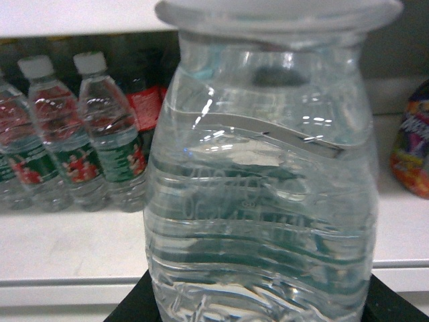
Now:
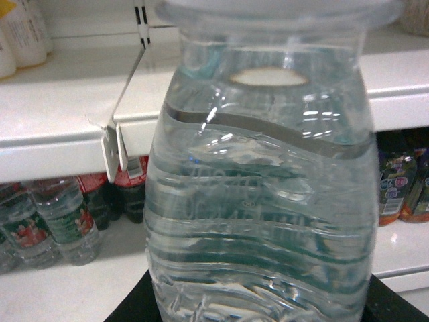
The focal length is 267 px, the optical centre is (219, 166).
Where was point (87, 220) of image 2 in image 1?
[140, 160]
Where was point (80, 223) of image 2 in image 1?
[133, 160]
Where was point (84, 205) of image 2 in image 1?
[138, 141]
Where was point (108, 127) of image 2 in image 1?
out of view
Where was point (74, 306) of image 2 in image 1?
[121, 252]
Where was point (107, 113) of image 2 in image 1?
out of view
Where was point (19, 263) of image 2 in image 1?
[70, 204]
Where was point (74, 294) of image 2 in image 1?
[122, 239]
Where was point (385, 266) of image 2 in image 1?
out of view
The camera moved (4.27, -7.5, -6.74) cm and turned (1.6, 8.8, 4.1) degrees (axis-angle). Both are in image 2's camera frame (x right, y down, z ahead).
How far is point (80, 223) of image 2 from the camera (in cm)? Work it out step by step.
In image 1: (133, 160)
Lens distortion: small
With the camera's turn undone = (133, 160) rotated by (-1.6, -8.8, -4.1) degrees = (85, 175)
Disparity in y = 175 - 223 = -48 px
Pixels from centre = 175 - 166 = 9 px
Depth = (focal length × move down - pixels from centre × move ahead) / disparity = (267 × (-7.5) - 9 × (-6.74)) / (-48) = (-2002.5 - (-60.66)) / (-48) = -1941.84 / (-48) = 40.5 cm
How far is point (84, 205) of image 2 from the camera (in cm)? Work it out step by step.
In image 1: (138, 141)
Lens distortion: small
With the camera's turn undone = (138, 141) rotated by (-1.6, -8.8, -4.1) degrees = (89, 155)
Disparity in y = 155 - 205 = -50 px
Pixels from centre = 155 - 166 = -11 px
Depth = (focal length × move down - pixels from centre × move ahead) / disparity = (267 × (-7.5) - (-11) × (-6.74)) / (-50) = (-2002.5 - 74.14) / (-50) = -2076.64 / (-50) = 41.5 cm
